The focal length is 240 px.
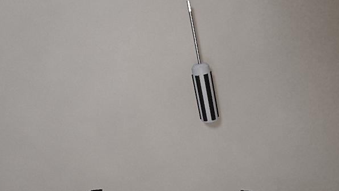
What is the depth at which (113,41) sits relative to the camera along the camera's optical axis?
0.816 ft

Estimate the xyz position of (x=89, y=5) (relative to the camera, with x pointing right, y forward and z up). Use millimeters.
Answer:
(-80, 239, 89)

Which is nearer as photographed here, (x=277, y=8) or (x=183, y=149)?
(x=277, y=8)

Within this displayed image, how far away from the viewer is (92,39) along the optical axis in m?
0.248

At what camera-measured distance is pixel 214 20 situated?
241 mm

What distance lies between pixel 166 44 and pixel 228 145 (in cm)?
13.6

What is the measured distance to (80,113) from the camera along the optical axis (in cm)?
27.2

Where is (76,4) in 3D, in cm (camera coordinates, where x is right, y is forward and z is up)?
(-9.2, 23.9, 9.0)

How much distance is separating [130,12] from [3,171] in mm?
245

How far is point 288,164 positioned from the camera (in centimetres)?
28.7

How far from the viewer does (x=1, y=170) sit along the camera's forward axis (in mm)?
295

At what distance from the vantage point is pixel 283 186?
0.970ft

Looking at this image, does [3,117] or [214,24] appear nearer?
[214,24]

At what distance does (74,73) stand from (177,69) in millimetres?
111

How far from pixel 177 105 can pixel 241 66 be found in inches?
3.18

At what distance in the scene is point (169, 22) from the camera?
9.54 inches

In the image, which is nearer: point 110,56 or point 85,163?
point 110,56
